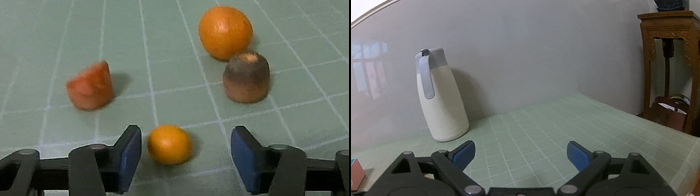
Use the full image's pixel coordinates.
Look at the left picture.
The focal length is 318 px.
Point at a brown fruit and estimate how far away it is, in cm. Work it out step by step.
Location: (246, 77)
Edges: (246, 52), (246, 103)
Apparent span = 103 - 52 = 51 px
Actual span ≈ 3.1 cm
Depth = focal length * actual span / apparent span = 318 * 3.1 / 51 = 19.3 cm
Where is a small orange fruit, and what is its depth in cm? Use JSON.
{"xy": [169, 145], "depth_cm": 15.0}
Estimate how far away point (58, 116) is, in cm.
19.2
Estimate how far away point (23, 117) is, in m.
0.19
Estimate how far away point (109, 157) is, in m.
0.10
